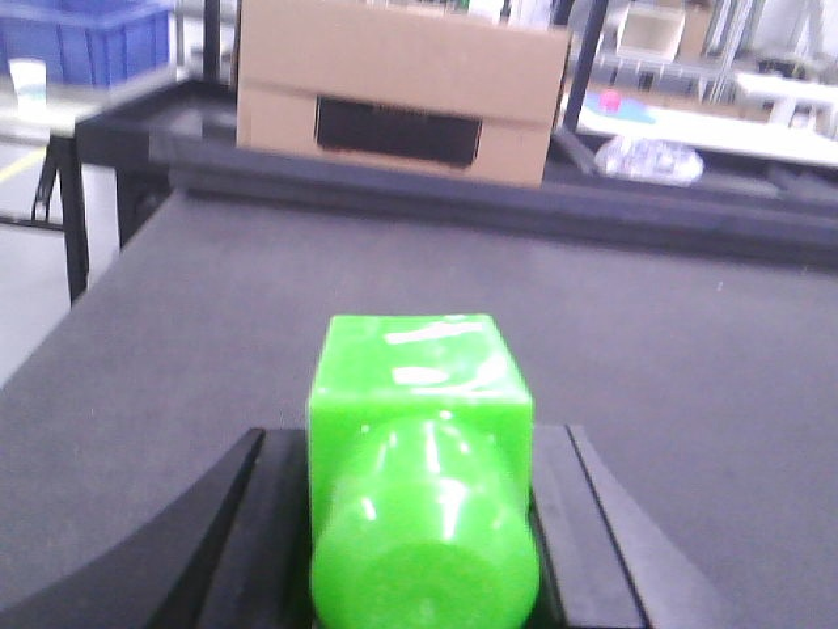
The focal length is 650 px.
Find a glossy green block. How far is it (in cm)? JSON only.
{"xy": [420, 402], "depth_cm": 9.1}
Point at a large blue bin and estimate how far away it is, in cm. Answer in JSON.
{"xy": [94, 42], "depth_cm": 132.0}
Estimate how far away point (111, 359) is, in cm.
57.1
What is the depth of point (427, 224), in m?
0.95
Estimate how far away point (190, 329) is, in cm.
62.8
